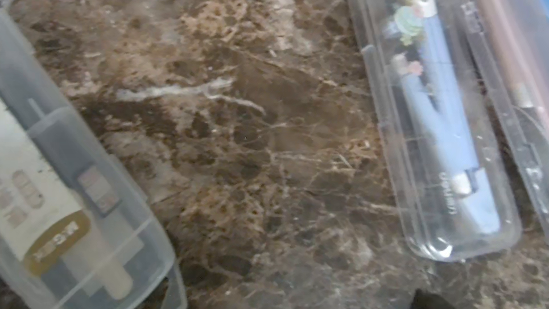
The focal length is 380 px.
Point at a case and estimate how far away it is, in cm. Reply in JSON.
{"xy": [456, 204], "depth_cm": 15.1}
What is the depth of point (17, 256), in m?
0.114
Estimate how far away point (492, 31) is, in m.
0.171
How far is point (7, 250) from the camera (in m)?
0.114
